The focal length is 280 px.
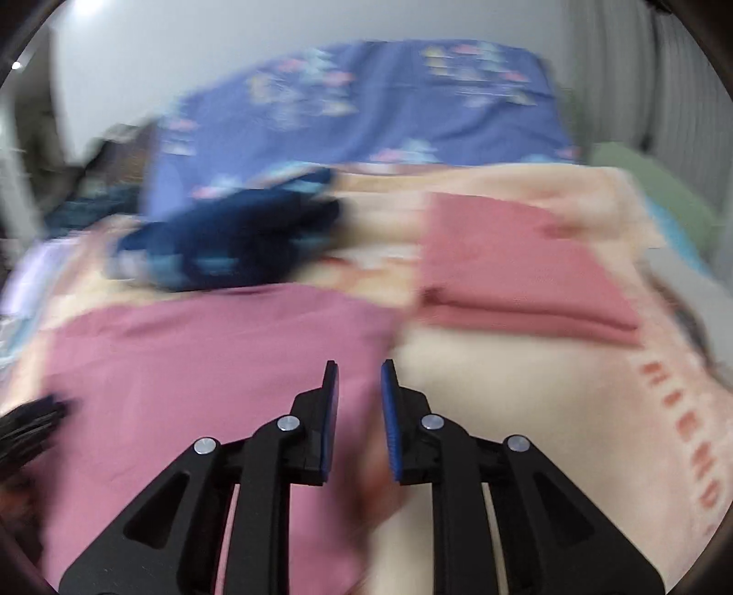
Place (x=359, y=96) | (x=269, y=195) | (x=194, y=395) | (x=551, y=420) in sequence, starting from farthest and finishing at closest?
(x=359, y=96) > (x=269, y=195) > (x=194, y=395) > (x=551, y=420)

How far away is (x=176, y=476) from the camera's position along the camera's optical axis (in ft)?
0.162

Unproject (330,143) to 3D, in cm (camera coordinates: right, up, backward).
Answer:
(-9.2, 44.4, -73.9)

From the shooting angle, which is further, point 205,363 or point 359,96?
point 359,96

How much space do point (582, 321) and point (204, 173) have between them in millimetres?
1029

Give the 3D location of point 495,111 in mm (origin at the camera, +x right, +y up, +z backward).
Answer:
(419, 574, -670)

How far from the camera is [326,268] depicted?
0.860ft

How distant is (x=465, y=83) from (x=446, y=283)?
88.0 cm

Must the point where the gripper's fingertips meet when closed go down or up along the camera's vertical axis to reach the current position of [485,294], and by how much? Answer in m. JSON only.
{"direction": "up", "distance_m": 0.036}

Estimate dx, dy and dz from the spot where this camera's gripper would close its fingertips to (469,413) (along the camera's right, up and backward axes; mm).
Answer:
(57, -29, -6)

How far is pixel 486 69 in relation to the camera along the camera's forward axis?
0.643 meters

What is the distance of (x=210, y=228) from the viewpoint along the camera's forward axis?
201mm

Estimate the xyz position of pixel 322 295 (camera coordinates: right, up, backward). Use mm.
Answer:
(-29, -2, -207)

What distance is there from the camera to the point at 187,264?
21.7cm

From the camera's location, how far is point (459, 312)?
176 mm

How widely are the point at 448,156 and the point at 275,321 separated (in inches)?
28.81

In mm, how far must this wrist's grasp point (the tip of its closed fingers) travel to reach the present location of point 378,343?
42

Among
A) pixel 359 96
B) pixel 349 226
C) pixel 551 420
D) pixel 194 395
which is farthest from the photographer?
pixel 359 96

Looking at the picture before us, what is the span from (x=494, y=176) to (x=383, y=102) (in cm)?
51.4

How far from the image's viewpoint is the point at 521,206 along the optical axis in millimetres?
323

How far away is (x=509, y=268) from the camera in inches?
7.33

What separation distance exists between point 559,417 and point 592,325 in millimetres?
73

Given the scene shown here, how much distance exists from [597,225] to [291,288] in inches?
18.05

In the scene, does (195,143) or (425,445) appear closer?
(425,445)

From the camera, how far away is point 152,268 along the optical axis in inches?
9.15

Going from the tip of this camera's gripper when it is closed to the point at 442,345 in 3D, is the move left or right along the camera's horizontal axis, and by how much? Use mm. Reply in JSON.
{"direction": "right", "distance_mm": 50}

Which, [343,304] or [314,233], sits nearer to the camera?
[343,304]
